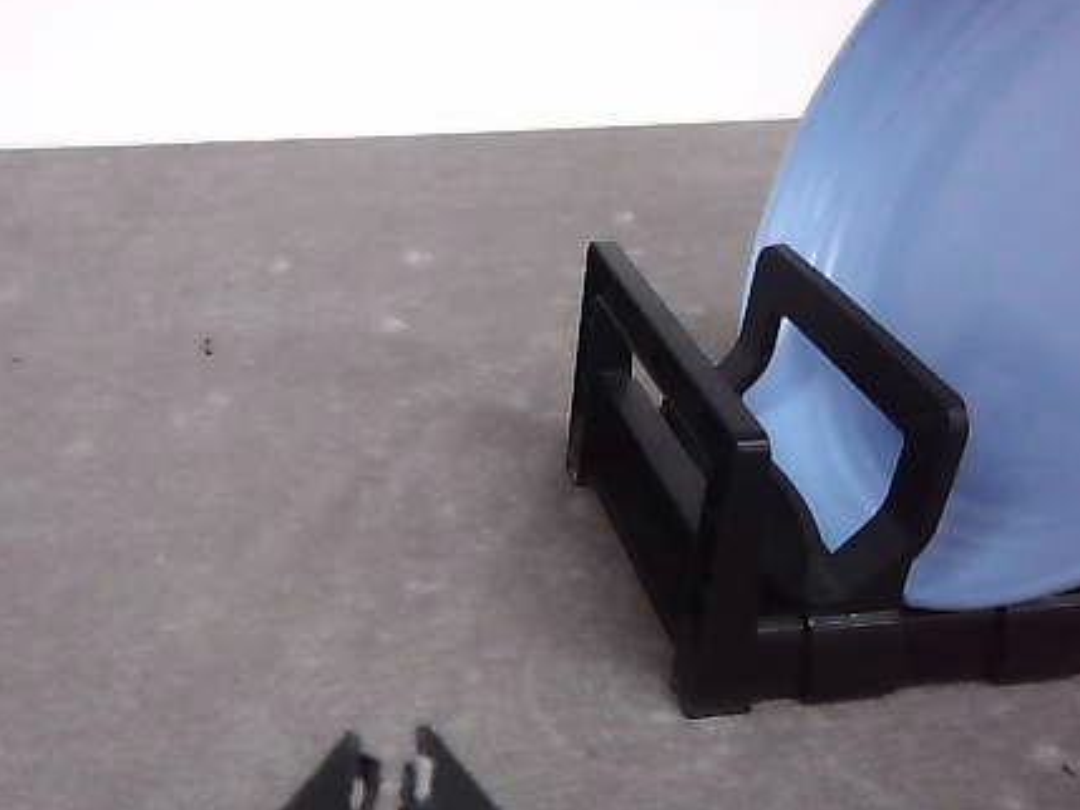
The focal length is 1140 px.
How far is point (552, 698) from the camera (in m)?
0.29
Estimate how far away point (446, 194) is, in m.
0.62
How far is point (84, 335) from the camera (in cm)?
48.1
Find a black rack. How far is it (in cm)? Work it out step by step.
Position in the image: (771, 617)
Edges: (839, 290), (883, 692)
Size in the image = sqrt((883 - 839)**2 + (692 - 290)**2) = 404 px
Actual size ~ 10.5 cm
Distance from the camera = focal length * actual size / size in the image = 1140 * 10.5 / 404 = 29.6 cm
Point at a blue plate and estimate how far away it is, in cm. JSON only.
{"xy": [967, 177], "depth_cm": 33.4}
